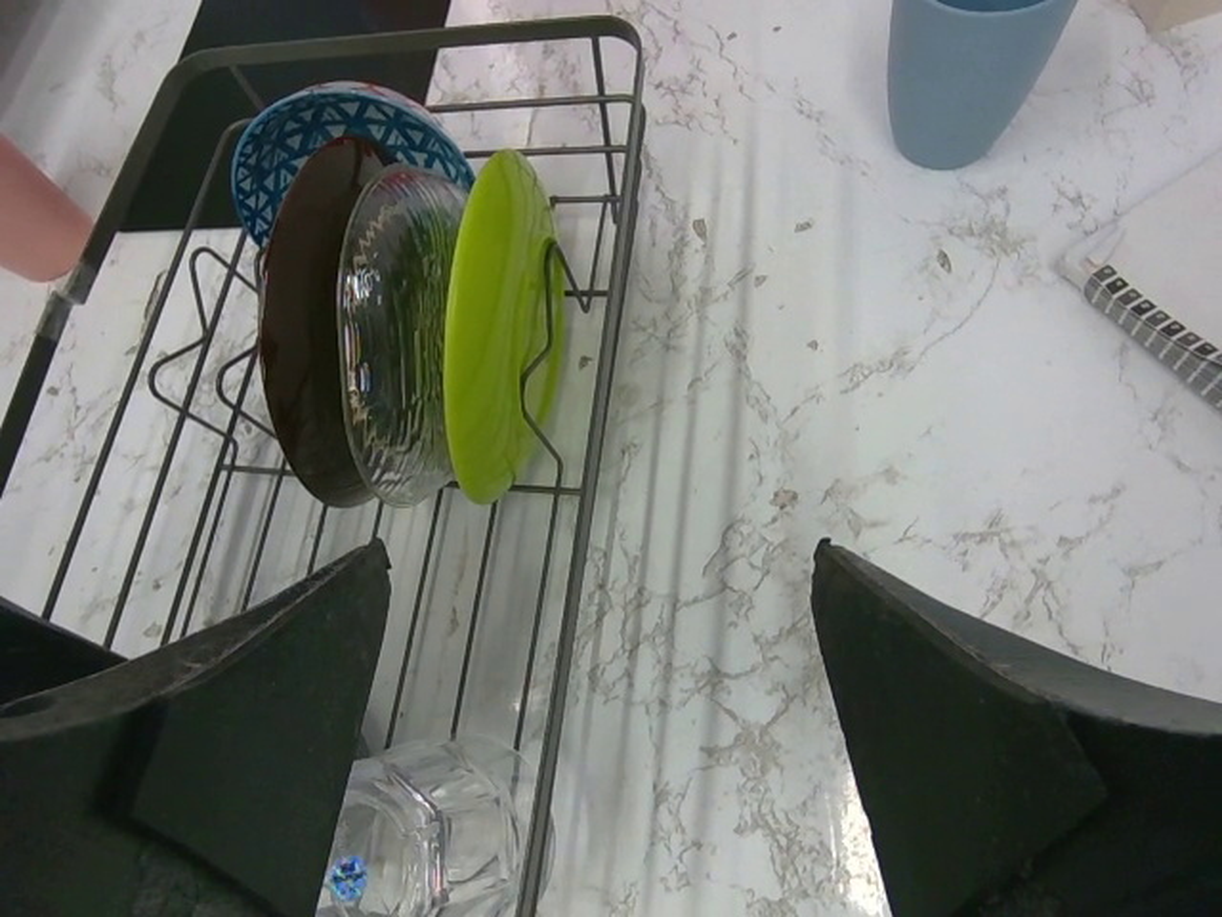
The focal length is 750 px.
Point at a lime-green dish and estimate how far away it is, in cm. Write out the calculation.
Pixel: (503, 268)
Edges: (503, 151), (503, 493)
Apparent span = 493 - 151 = 342 px
True span ≈ 13.6 cm
Depth = focal length × true span / apparent span = 750 × 13.6 / 342 = 29.8 cm
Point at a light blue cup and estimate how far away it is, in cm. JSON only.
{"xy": [969, 58], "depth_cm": 32.0}
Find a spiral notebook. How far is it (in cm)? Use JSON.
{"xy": [1148, 268], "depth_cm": 34.5}
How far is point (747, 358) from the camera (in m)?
0.382
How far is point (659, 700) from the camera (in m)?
0.334
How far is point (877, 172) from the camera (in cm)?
40.5
